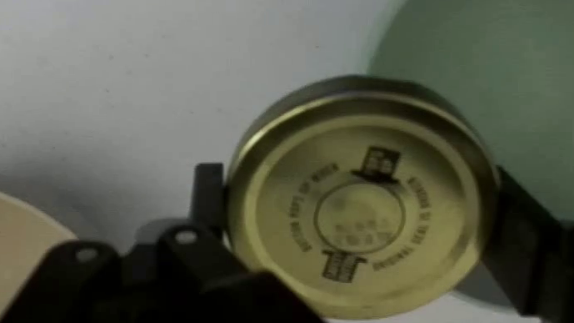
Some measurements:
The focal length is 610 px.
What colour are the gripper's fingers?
black
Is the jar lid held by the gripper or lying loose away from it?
held by the gripper
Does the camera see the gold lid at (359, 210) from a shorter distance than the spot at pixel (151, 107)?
yep
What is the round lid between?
The round lid is between the black fingers of the gripper.
